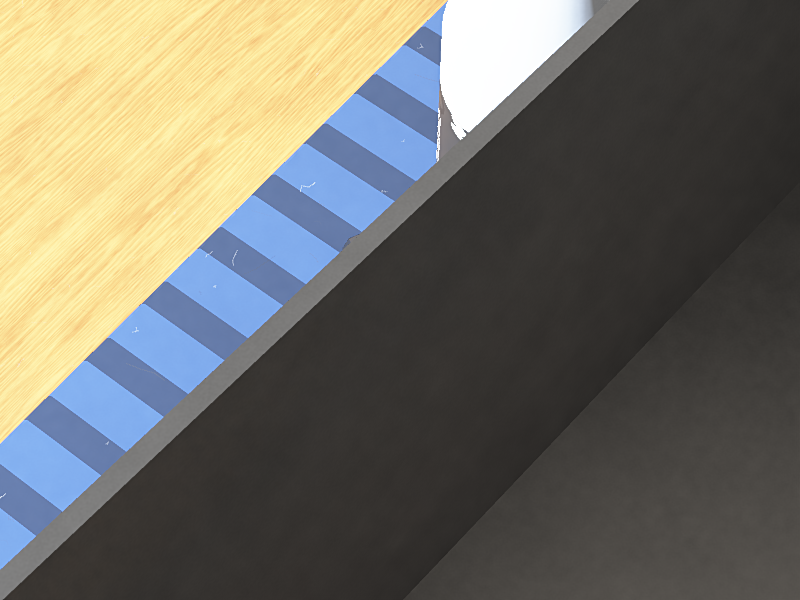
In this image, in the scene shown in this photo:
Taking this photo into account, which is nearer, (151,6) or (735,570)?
(735,570)

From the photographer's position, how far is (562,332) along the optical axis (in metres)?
0.63

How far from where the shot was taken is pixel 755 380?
27.73 inches

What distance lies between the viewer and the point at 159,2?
178.1cm

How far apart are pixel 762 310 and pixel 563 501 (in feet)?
0.34

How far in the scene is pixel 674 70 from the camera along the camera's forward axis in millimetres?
564

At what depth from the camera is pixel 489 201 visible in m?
0.51

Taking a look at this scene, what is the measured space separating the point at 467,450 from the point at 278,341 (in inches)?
6.76

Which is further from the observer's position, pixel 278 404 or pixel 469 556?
pixel 469 556

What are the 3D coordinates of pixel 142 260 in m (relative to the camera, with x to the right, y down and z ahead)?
(-0.202, -0.031, 1.642)

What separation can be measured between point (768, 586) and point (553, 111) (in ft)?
0.73

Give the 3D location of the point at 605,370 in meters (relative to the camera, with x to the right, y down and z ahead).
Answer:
(0.068, 0.023, 0.690)

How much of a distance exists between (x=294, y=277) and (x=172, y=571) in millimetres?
252

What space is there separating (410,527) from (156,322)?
14.6 centimetres

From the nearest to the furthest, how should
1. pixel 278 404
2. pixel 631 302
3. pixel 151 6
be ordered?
pixel 278 404, pixel 631 302, pixel 151 6

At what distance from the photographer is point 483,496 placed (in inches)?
26.12

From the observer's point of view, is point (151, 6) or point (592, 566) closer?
point (592, 566)

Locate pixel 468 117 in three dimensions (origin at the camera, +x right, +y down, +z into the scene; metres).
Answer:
(0.020, -0.054, 0.616)

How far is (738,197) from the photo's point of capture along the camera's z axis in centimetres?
69.4

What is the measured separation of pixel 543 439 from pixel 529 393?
4.8 centimetres

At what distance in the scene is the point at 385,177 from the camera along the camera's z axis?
0.75 metres

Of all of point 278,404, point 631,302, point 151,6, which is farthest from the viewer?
point 151,6

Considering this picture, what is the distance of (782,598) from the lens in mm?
662
